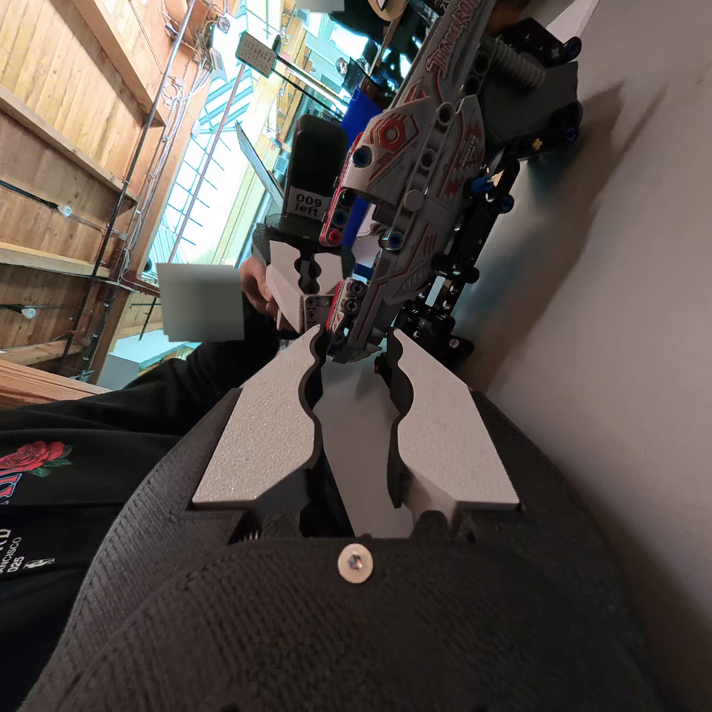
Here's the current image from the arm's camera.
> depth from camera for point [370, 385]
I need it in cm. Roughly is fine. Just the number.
26
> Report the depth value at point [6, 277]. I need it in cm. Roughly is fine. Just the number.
327
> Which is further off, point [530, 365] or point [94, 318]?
point [94, 318]
